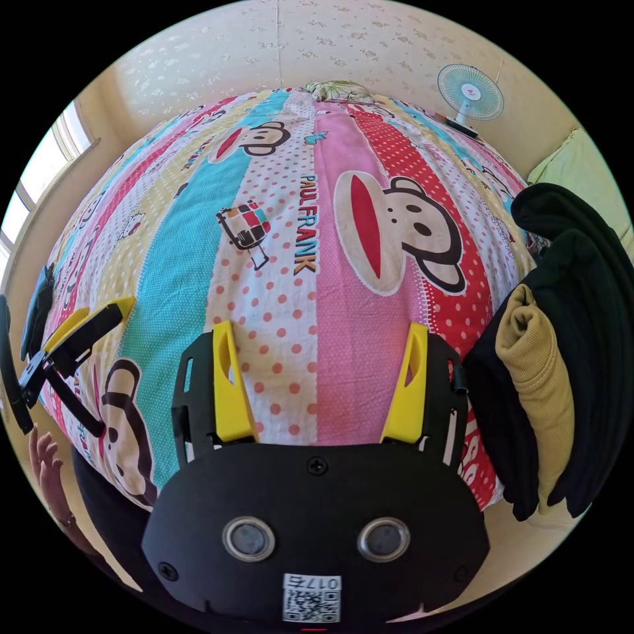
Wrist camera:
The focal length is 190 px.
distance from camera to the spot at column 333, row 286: 14.9 centimeters
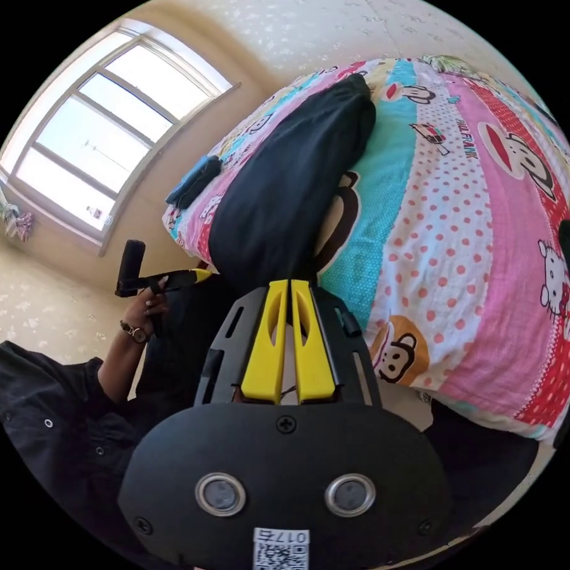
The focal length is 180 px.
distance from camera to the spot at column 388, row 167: 18.3 centimeters
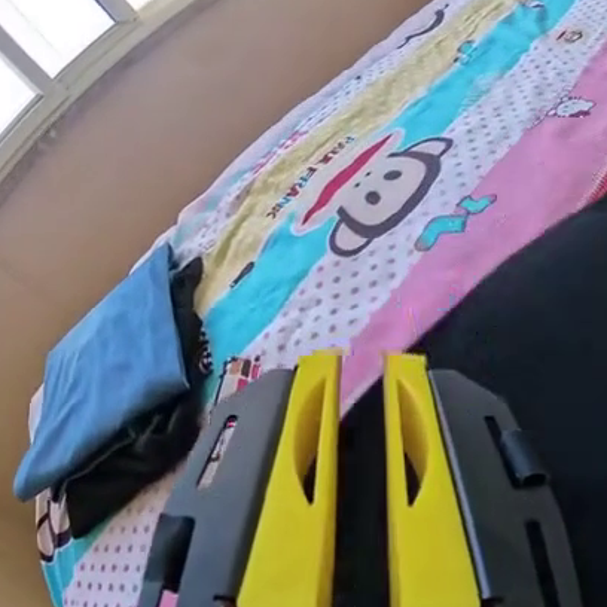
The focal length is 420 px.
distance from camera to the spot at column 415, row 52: 63.2 centimeters
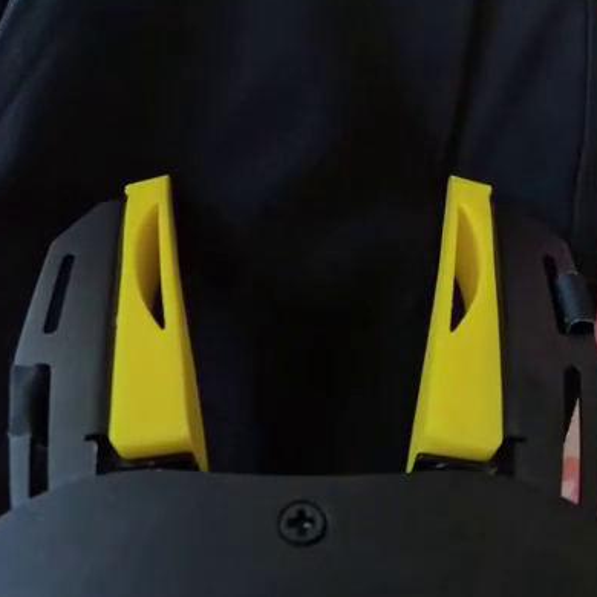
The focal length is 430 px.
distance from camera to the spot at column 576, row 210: 12.6 centimeters
